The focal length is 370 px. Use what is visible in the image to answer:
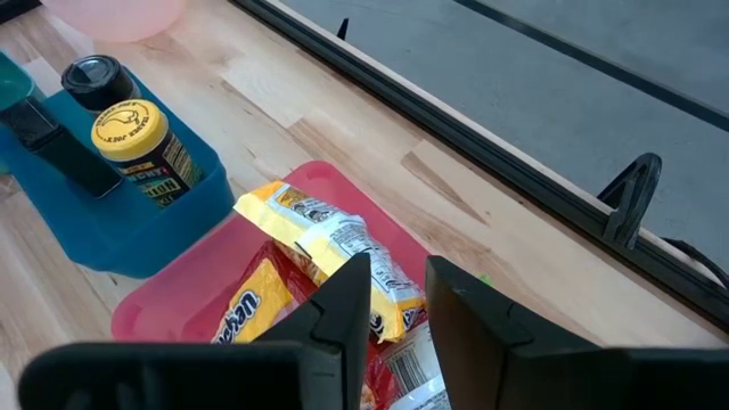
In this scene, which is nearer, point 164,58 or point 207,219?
point 207,219

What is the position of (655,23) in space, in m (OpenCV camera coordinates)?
(1.400, -0.892, 1.776)

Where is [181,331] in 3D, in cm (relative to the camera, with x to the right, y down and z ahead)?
(-14.9, 10.0, 29.7)

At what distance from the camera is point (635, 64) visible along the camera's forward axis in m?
1.643

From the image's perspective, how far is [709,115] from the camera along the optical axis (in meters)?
1.487

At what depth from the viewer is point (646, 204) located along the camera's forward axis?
0.291 m

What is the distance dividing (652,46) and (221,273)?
7.088ft

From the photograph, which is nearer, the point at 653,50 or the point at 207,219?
the point at 207,219

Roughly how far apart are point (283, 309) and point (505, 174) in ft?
0.794

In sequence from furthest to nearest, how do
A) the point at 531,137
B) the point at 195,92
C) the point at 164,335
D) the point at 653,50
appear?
the point at 653,50 > the point at 531,137 > the point at 195,92 > the point at 164,335

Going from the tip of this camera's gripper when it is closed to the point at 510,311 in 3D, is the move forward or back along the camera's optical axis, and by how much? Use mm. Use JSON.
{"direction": "back", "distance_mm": 40}

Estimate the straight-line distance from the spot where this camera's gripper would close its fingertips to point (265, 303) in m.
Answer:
0.128

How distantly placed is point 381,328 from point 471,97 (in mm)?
1544

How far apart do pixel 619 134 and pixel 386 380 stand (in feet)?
5.422

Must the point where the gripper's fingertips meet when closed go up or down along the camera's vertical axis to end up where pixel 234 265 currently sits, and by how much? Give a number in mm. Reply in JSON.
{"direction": "down", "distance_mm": 30}

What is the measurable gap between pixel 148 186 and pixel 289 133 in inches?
5.88

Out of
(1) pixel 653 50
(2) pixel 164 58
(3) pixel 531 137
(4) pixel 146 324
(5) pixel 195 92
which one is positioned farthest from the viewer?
(1) pixel 653 50

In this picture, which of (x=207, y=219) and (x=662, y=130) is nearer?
(x=207, y=219)

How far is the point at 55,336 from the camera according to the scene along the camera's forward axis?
299mm

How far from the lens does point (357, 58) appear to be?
0.420m

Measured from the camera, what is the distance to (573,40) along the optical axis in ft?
5.702

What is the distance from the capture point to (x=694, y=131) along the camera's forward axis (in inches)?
57.13

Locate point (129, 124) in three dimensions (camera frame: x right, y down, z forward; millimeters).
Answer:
(-165, -58, 257)

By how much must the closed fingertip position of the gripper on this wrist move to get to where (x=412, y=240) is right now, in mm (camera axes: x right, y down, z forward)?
(23, 5, 152)

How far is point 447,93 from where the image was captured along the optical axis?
1582 mm

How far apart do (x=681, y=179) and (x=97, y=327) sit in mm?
1738

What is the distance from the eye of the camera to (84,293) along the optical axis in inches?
12.44
